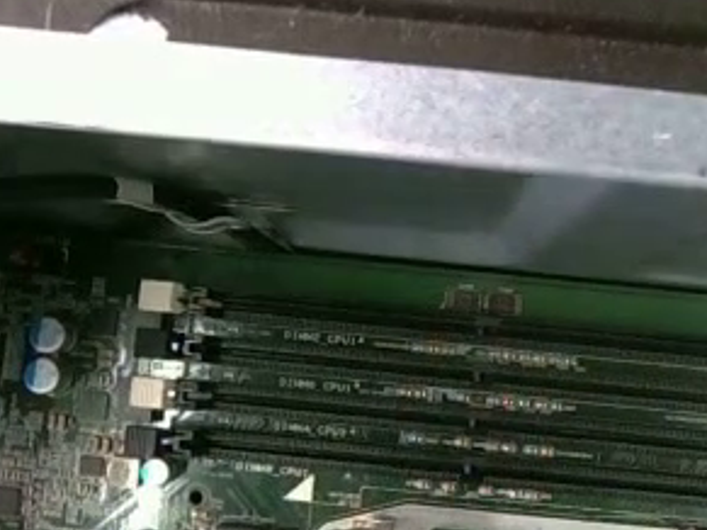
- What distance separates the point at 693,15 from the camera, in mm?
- 67 millimeters
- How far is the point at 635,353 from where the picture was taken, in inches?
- 8.3 inches
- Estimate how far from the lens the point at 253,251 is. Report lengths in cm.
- 21.3 centimeters
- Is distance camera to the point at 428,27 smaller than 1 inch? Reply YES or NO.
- NO
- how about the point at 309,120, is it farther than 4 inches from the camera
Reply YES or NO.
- NO
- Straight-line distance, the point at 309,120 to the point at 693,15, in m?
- 0.028 meters
